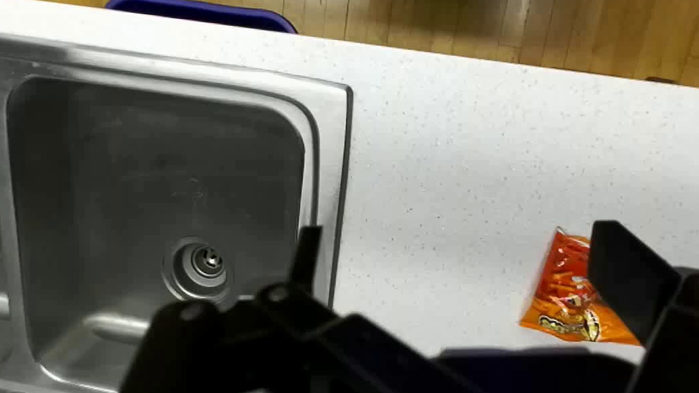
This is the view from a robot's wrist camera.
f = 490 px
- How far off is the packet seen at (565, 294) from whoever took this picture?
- It's roughly 19.8 in from the lens.
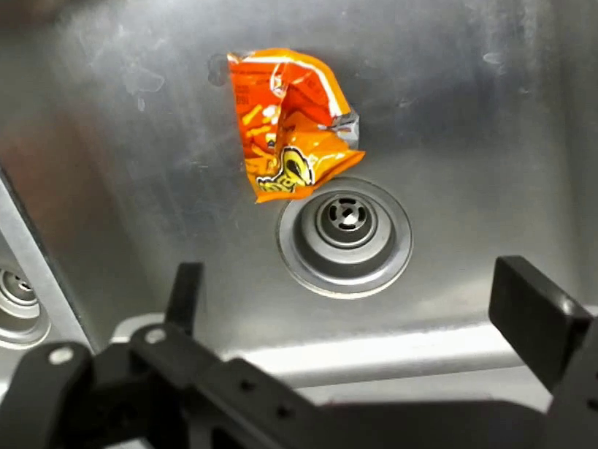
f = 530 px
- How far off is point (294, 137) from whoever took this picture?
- It's roughly 15.1 in from the lens.
